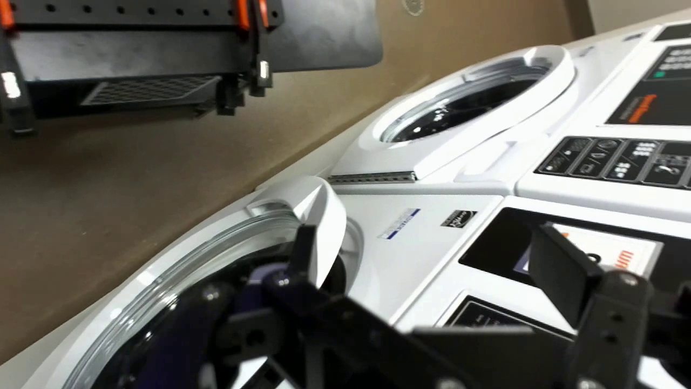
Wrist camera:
### More than 50 cm between the camera and the surface at [243, 130]?
Yes

### More than 50 cm between the camera and the surface at [378, 182]?
Yes

### More than 17 cm between the camera and the surface at [583, 234]?
Yes

### More than 90 cm between the camera and the surface at [323, 238]?
No

